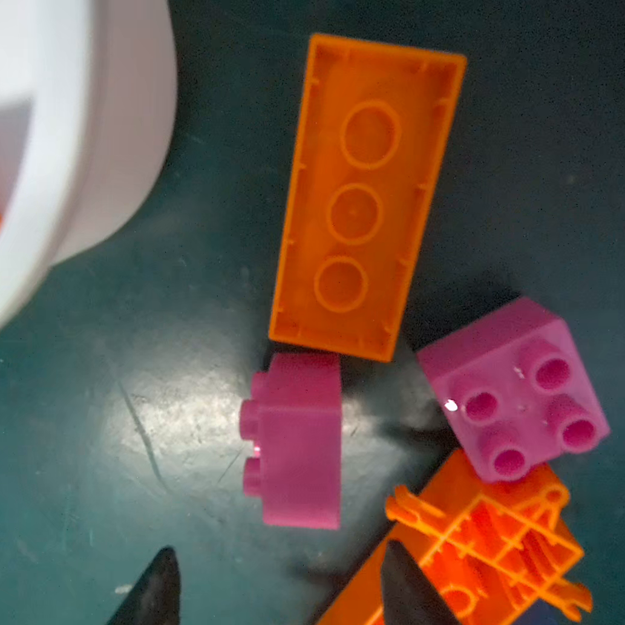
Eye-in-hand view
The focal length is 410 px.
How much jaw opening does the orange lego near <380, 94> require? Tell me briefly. 3 cm wide.
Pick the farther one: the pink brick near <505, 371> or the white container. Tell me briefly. Farther: the pink brick
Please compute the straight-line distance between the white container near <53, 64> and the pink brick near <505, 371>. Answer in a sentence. It comes to 10 cm.
